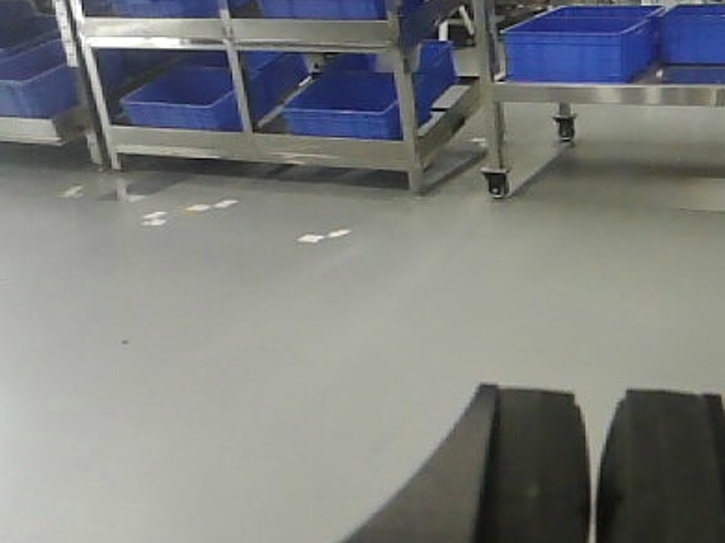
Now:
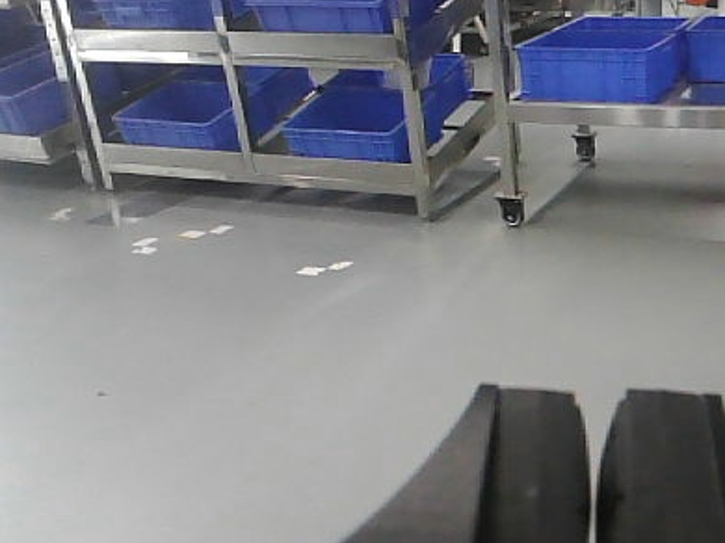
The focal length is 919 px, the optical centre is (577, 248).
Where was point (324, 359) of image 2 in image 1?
[324, 316]
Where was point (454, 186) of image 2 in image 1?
[442, 164]
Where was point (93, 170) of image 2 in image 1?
[101, 151]
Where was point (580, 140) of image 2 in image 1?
[561, 122]
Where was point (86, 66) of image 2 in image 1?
[95, 52]
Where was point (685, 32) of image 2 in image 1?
[657, 18]
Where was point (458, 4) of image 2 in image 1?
out of view
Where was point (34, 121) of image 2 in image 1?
[46, 105]
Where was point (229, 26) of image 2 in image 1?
[232, 14]
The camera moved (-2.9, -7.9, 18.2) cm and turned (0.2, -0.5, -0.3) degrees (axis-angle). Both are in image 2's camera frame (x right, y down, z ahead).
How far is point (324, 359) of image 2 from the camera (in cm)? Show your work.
Match in image 1: (324, 316)
Lens distortion: small
Corrected for the turn = (324, 316) rotated by (-0.2, 0.5, 0.3) degrees = (332, 318)
Disparity in y = 318 - 359 = -41 px
Pixels from centre = 318 - 248 = 70 px
Depth = (focal length * move down - pixels from centre * move ahead) / disparity = (919 * (-7.9) - 70 * 18.2) / (-41) = (-7260.1 - 1274) / (-41) = -8534.1 / (-41) = 208.1 cm
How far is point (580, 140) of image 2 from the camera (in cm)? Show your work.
Match in image 1: (561, 122)
Lens distortion: small
Corrected for the turn = (561, 122) rotated by (-0.2, 0.5, 0.3) degrees = (570, 125)
Disparity in y = 125 - 140 = -15 px
Pixels from centre = 125 - 248 = -123 px
Depth = (focal length * move down - pixels from centre * move ahead) / disparity = (919 * (-7.9) - (-123) * 18.2) / (-15) = (-7260.1 - (-2238.6)) / (-15) = -5021.5 / (-15) = 334.8 cm
